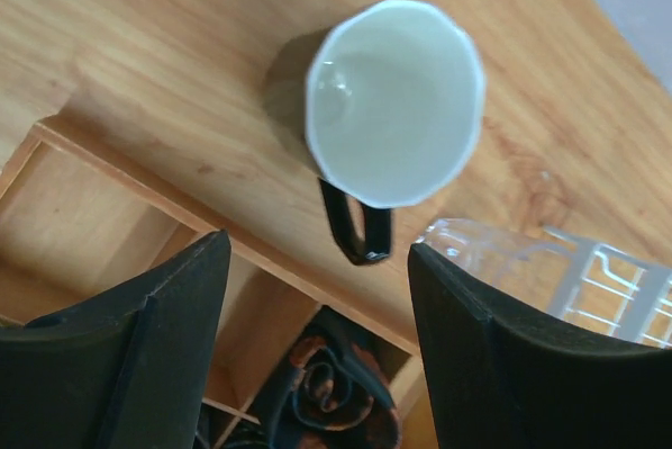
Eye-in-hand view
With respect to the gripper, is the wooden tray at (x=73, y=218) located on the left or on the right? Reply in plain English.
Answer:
To line up with the wooden tray at (x=73, y=218), the gripper must shift left.
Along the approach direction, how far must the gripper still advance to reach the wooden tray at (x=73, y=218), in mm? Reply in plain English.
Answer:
In the gripper's forward direction, the gap from the tips to the wooden tray at (x=73, y=218) measures 61 mm.
